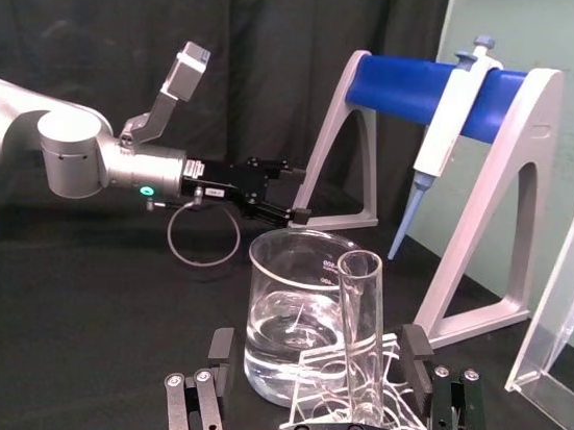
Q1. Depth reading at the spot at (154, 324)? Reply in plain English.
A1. Its depth is about 403 millimeters.

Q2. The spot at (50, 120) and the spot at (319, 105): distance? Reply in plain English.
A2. About 639 millimeters apart.

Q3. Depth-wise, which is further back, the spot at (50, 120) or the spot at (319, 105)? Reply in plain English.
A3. The spot at (319, 105), I'd say.

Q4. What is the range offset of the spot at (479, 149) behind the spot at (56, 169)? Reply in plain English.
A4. The spot at (479, 149) is 455 millimeters farther back.

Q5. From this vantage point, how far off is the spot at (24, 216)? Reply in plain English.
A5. That's 577 millimeters.

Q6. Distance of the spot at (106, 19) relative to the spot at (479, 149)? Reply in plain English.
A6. Just about 795 millimeters.

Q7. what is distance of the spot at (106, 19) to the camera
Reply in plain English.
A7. It's 743 millimeters away.

